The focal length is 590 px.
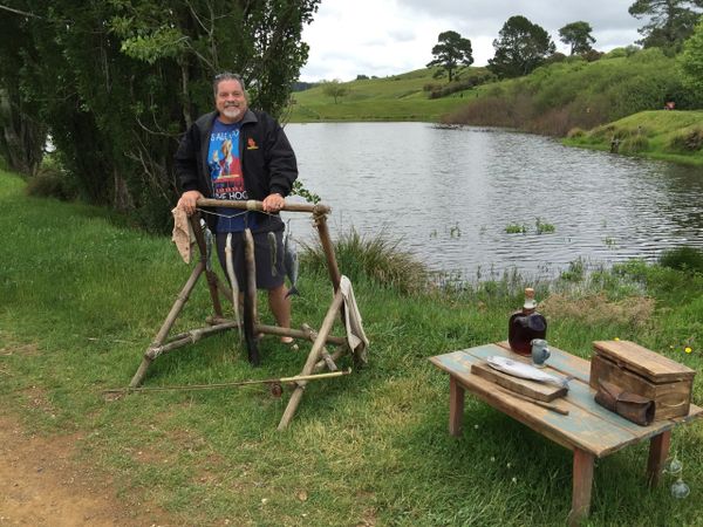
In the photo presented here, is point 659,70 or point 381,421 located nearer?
point 381,421

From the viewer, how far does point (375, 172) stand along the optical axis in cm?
2805

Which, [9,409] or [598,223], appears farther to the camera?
[598,223]

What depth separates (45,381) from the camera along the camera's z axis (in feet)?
16.1

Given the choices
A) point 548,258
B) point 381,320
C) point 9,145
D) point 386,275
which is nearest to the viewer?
point 381,320

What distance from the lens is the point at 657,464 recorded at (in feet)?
10.9

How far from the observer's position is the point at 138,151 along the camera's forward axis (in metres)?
9.89

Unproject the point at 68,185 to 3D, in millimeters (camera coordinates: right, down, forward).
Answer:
(-6997, -1927, 14680)

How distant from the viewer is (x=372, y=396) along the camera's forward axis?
451 cm

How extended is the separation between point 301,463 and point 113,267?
4917 mm

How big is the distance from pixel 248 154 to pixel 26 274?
4.49 metres

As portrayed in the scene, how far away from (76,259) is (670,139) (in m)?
36.4

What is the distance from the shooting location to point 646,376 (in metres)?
2.97

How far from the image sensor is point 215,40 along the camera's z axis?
865 centimetres

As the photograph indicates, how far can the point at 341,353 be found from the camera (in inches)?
190

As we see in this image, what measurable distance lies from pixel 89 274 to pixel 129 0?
156 inches

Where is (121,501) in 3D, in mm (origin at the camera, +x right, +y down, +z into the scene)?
(-1337, 1385, 3447)

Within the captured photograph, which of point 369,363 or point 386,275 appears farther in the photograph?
point 386,275

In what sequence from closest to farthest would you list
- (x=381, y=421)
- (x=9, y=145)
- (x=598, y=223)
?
(x=381, y=421), (x=598, y=223), (x=9, y=145)

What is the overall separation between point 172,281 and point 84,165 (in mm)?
7756

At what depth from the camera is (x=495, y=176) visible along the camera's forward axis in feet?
86.8

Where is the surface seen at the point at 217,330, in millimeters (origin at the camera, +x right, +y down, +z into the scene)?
(-1203, 604, 5324)

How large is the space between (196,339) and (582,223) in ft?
47.2
